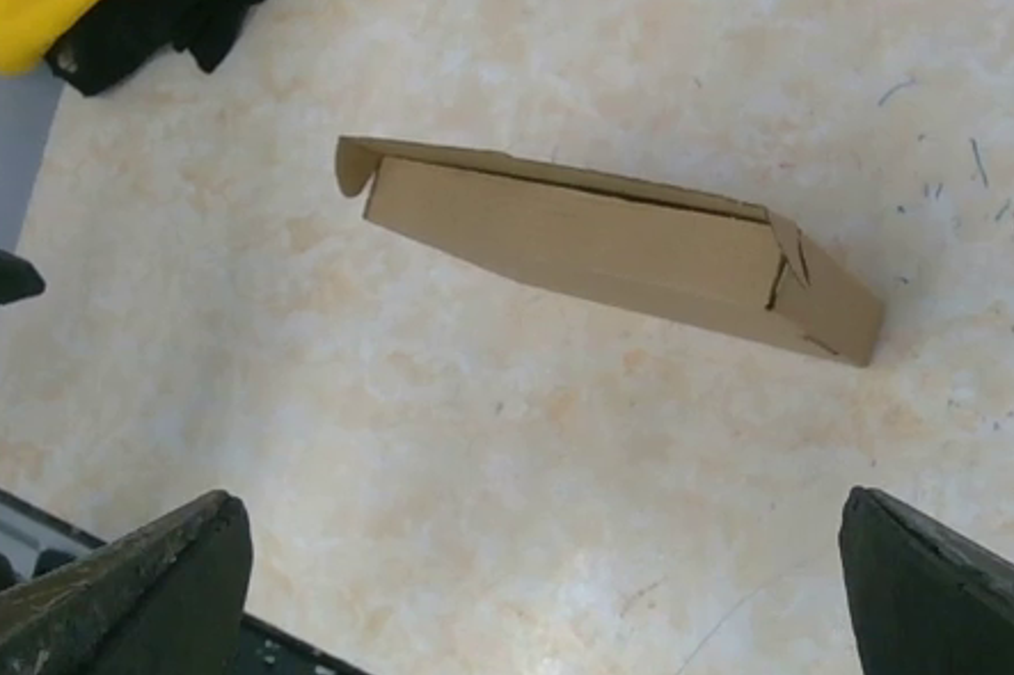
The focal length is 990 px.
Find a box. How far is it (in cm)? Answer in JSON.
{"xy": [680, 255], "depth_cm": 36.1}
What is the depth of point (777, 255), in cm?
34.2
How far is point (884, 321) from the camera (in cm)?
45.4
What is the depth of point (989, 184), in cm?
44.1
